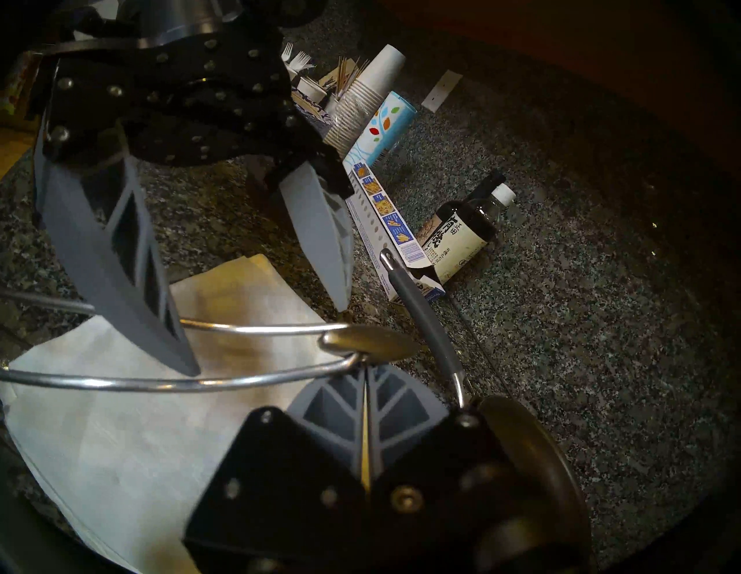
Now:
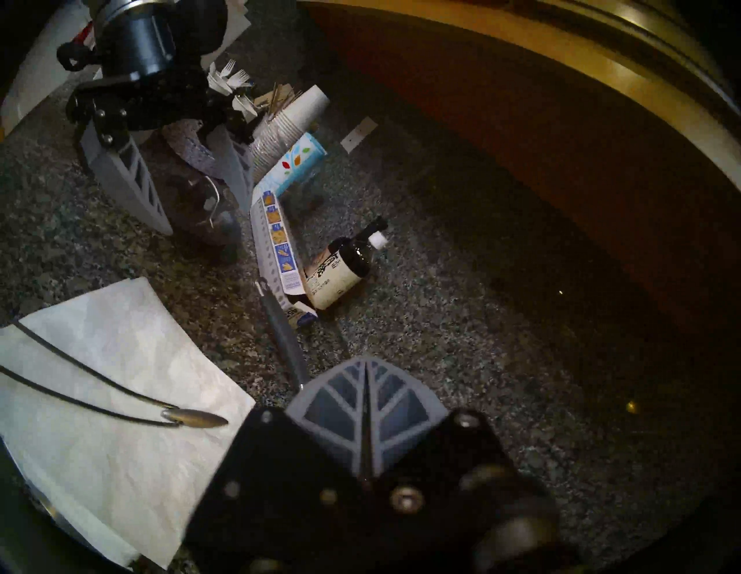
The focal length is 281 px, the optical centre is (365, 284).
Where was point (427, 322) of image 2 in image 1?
[574, 287]
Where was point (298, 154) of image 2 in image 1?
[387, 116]
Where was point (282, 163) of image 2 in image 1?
[369, 131]
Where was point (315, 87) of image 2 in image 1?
[388, 46]
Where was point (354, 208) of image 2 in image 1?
[453, 169]
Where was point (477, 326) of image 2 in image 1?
[639, 285]
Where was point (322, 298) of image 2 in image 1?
[442, 271]
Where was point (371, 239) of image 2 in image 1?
[495, 193]
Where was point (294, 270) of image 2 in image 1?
[412, 240]
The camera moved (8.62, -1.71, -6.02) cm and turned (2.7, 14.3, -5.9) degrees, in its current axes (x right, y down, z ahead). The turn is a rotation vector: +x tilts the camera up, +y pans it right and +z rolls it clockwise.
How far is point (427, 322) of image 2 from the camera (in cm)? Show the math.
In image 1: (574, 287)
Lens distortion: too large to triangulate
Depth ≈ 49.6 cm
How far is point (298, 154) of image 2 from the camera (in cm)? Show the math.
In image 1: (387, 116)
Lens distortion: too large to triangulate
Depth ≈ 59.3 cm
